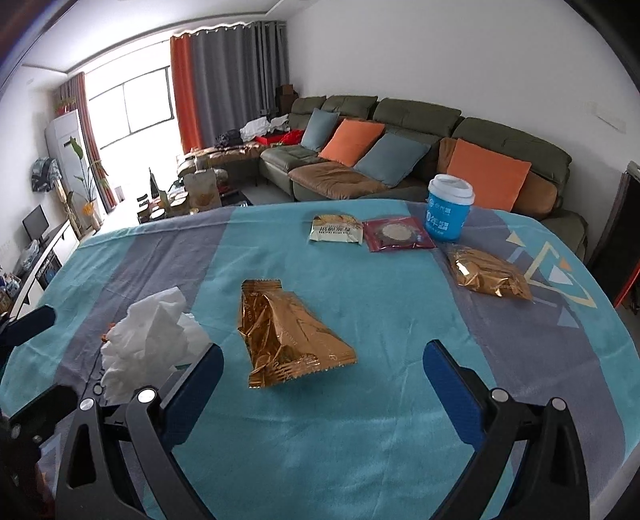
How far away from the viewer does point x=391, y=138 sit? approx. 136.0 cm
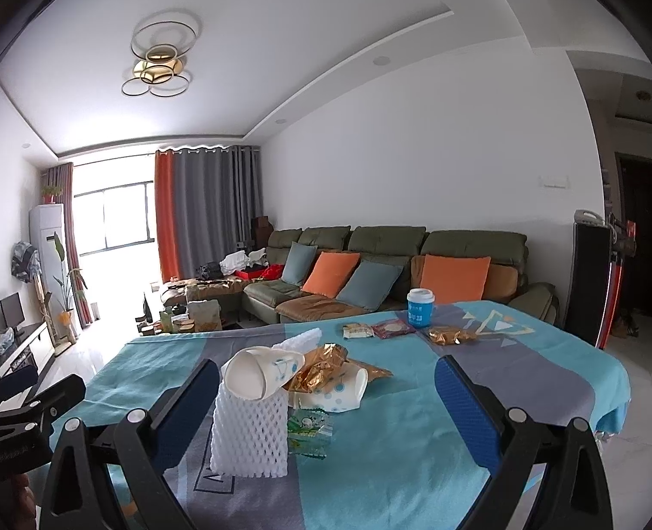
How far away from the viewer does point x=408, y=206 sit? approx. 201.8 cm
